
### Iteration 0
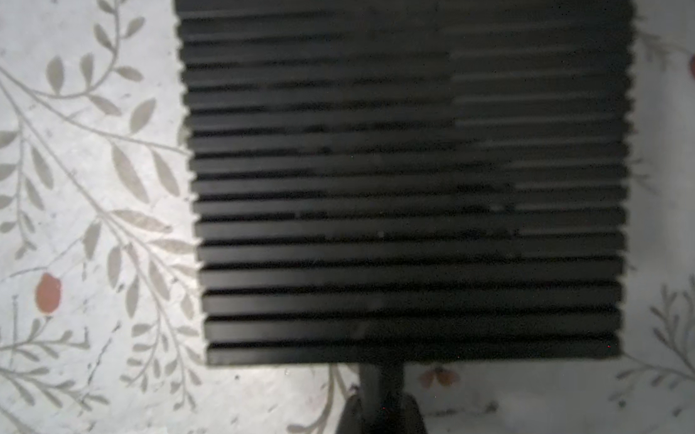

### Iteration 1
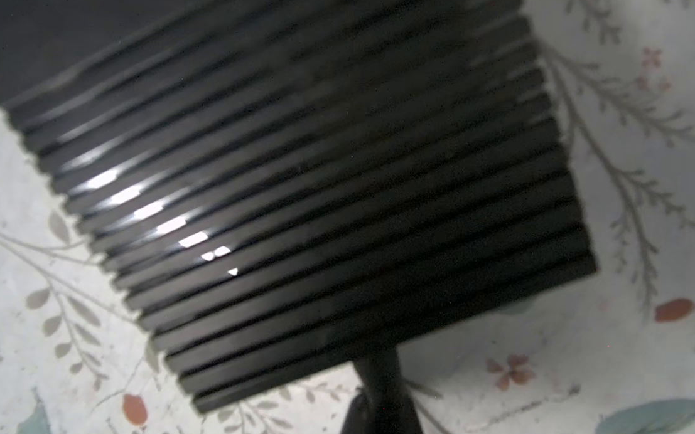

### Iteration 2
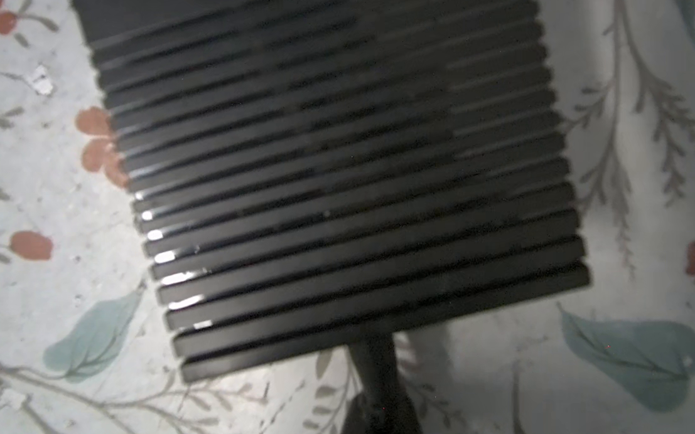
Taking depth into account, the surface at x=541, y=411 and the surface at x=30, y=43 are 13.3 cm apart.
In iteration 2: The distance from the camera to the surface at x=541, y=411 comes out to 9.6 cm.
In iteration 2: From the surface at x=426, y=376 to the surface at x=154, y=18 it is 8.5 cm.
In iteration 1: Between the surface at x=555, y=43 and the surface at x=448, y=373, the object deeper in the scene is the surface at x=448, y=373.
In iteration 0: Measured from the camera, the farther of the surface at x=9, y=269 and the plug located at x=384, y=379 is the surface at x=9, y=269.
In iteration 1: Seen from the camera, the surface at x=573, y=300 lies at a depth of 9.1 cm.
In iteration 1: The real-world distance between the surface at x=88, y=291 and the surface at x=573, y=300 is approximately 10.7 cm.
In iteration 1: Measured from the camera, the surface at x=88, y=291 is 10.1 cm away.
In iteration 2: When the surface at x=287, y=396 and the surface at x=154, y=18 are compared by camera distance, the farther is the surface at x=287, y=396.
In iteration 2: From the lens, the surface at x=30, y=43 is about 9.1 cm away.
